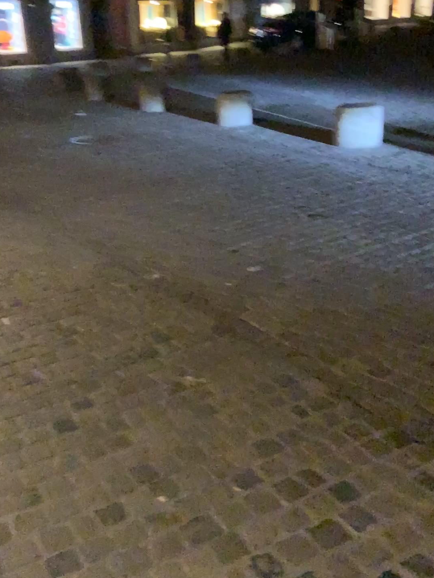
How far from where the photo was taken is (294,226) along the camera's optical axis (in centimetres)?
447

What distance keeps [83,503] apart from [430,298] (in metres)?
2.08

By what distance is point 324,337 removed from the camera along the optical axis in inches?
118

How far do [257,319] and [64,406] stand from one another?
1101 mm

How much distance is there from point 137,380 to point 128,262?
4.67 feet

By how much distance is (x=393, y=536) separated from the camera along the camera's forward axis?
1875mm

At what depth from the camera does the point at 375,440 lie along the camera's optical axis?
2293 millimetres

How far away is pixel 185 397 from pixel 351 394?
2.15 feet

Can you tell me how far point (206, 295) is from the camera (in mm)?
3482

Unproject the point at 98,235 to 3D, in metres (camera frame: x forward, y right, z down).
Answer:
(4.47, -0.84, -0.38)

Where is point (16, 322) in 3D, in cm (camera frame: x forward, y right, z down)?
(320, -101, 17)

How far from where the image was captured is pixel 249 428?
237 centimetres

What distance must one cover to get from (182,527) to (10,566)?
0.49 meters

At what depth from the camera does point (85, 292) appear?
3554 millimetres

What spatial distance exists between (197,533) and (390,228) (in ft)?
9.59

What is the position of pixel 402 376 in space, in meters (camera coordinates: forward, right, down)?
(2.67, 0.76, 0.36)

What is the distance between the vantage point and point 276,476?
2.12 metres

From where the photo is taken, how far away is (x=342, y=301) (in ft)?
10.9
